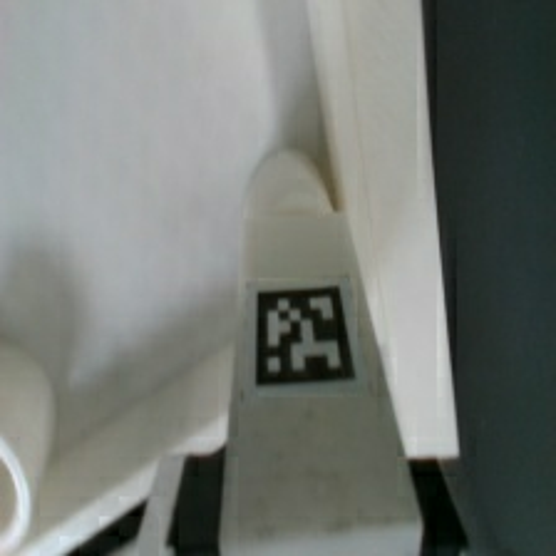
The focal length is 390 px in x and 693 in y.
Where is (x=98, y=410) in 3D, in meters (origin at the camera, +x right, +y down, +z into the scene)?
(-0.077, 0.032, 0.164)

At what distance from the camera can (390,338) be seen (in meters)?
0.139

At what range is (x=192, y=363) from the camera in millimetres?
164

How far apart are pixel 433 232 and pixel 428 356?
0.028 m

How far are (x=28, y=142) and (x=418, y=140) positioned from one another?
0.129 metres

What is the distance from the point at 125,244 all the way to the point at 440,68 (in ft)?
0.405

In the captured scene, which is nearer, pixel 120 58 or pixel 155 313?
pixel 120 58

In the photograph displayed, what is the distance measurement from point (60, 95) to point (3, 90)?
18mm

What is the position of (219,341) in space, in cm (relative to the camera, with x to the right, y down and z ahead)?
(-2.6, 1.6, 16.3)

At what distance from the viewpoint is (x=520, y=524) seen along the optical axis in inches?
8.61

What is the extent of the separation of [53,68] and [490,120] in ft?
0.520

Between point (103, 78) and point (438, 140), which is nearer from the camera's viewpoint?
point (103, 78)

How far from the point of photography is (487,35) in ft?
0.476

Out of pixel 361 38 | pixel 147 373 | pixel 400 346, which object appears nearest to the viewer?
pixel 361 38

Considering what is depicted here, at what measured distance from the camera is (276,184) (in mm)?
138

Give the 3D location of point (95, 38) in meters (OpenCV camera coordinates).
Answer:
(-0.061, -0.043, 0.129)

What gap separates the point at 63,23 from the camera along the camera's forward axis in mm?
126

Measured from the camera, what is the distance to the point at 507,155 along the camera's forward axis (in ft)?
0.521

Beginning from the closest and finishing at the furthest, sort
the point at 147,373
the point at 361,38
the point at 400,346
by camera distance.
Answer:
the point at 361,38 < the point at 400,346 < the point at 147,373

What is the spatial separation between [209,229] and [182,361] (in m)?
0.035

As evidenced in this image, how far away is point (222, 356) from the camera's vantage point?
0.160 metres

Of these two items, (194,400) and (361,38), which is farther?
(194,400)

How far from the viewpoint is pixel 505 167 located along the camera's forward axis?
6.30 inches
